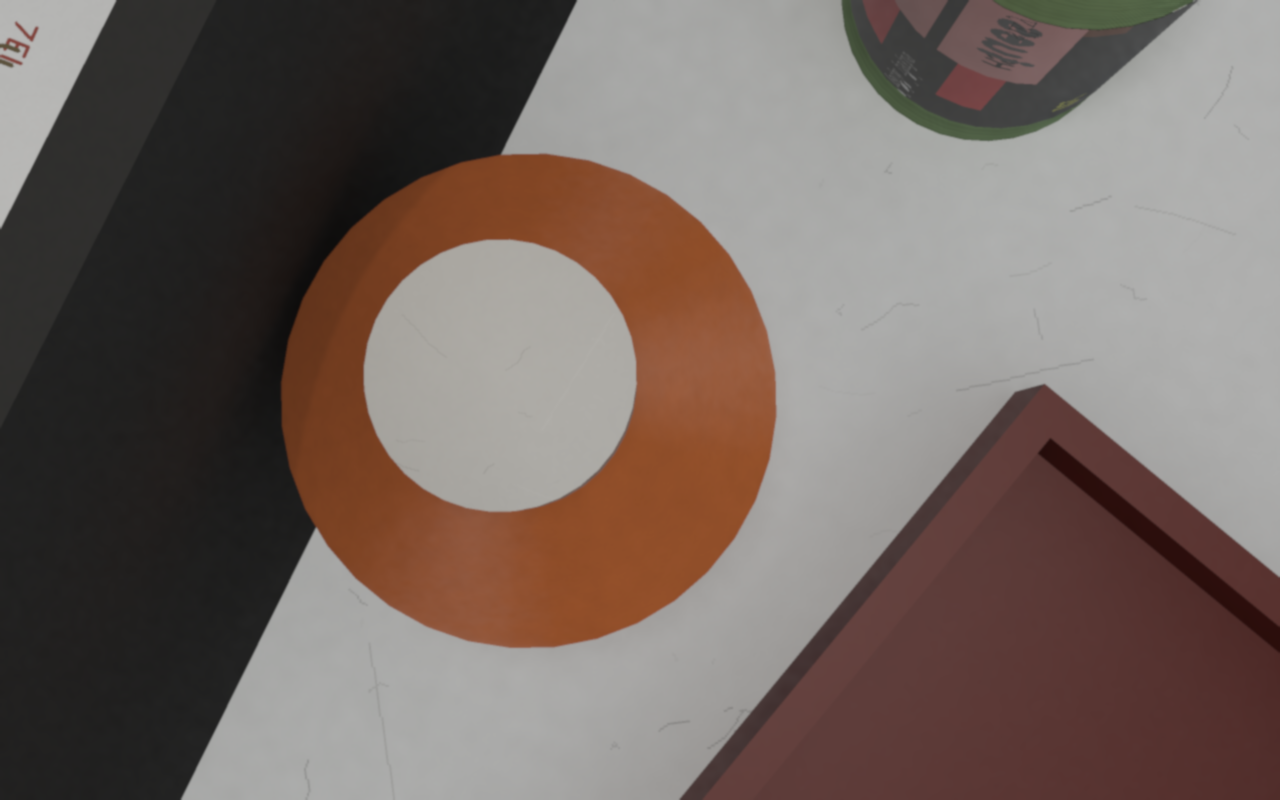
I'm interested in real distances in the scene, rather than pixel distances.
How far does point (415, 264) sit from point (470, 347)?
1.45 inches

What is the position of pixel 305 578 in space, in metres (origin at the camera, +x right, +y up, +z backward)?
(-0.068, -0.036, -0.404)

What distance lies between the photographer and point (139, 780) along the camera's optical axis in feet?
1.132

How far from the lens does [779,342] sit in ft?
1.332

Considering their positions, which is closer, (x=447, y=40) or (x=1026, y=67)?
(x=447, y=40)

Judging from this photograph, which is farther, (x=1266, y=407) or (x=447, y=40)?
(x=1266, y=407)

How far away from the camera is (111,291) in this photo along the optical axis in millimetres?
198

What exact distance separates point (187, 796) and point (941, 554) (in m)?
0.159

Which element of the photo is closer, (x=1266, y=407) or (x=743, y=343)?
(x=743, y=343)

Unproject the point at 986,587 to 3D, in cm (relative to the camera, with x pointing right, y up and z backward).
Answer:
(7.0, -3.8, -40.1)

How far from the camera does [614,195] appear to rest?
26.9 cm

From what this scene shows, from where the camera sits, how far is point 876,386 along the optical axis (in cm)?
40.6

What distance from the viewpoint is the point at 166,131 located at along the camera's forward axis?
0.627 feet

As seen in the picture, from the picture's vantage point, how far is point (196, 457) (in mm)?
270

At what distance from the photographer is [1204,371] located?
0.406 m

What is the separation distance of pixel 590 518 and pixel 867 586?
0.149 m

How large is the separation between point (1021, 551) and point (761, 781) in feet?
0.241
